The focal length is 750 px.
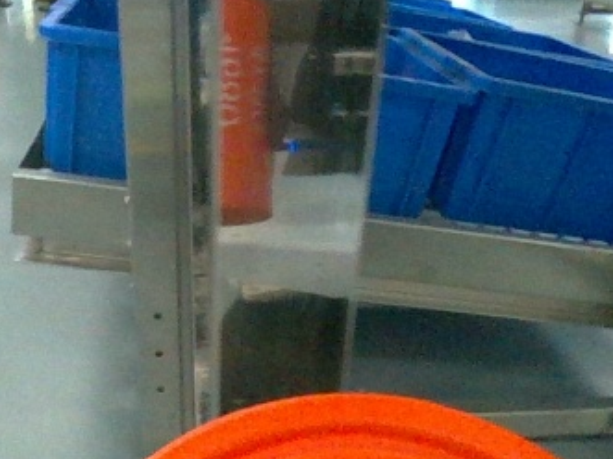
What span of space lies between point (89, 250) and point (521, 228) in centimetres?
53.2

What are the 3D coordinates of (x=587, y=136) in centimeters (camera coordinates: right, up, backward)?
(32.2, 10.5, -93.2)

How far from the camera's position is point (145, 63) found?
69.5 centimetres

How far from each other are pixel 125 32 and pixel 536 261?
1.821 ft

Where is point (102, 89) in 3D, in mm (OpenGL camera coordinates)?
(-221, 150, -807)

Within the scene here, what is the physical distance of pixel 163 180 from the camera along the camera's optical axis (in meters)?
0.74

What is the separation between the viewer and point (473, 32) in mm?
1626

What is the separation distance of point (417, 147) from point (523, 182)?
0.479ft

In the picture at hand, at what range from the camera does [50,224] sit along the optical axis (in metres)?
0.81

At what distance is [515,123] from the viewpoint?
0.91m

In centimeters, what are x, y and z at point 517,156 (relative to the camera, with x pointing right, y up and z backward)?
(24.2, 8.2, -92.6)

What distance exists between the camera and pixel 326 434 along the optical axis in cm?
7.1

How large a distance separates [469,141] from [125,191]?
40.0 cm

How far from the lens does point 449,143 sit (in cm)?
94.6

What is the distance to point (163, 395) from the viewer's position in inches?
33.43

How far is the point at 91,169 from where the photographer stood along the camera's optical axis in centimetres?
84.4

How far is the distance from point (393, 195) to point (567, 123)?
0.690 ft
